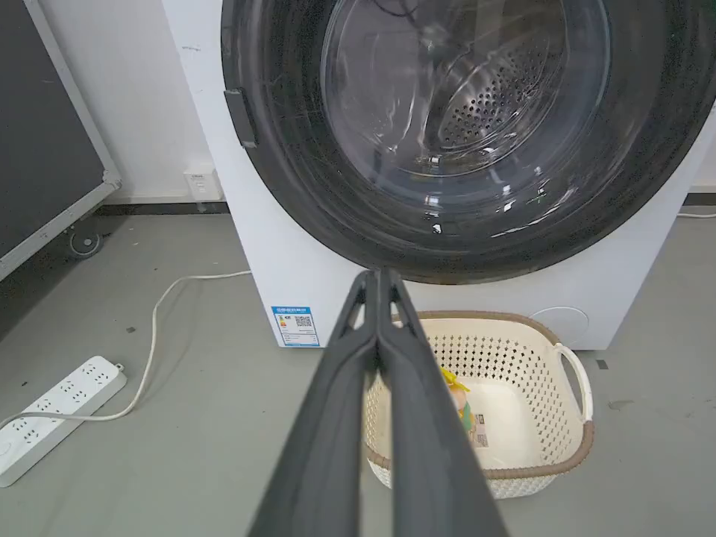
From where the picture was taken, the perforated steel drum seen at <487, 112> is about 17 inches away.
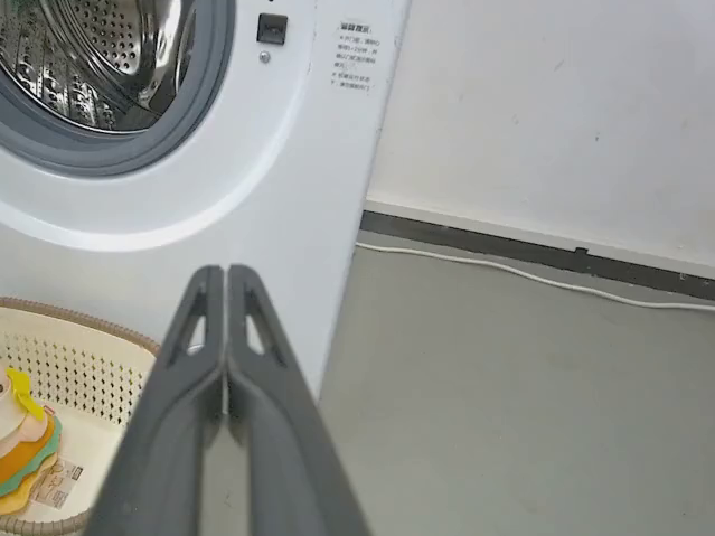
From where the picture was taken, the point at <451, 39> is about 36 inches away.
